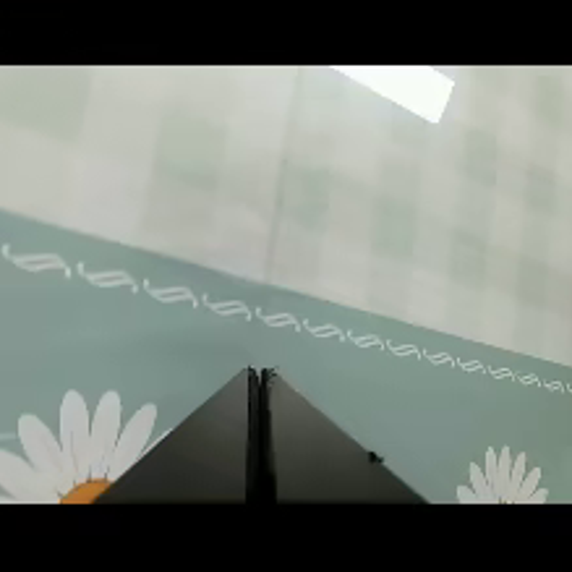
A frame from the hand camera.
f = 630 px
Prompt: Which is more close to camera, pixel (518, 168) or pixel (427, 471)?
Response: pixel (427, 471)

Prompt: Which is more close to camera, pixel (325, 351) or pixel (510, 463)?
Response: pixel (325, 351)

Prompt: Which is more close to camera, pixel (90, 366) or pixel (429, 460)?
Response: pixel (90, 366)

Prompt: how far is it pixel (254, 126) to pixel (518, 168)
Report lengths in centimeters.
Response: roughly 24.8 cm

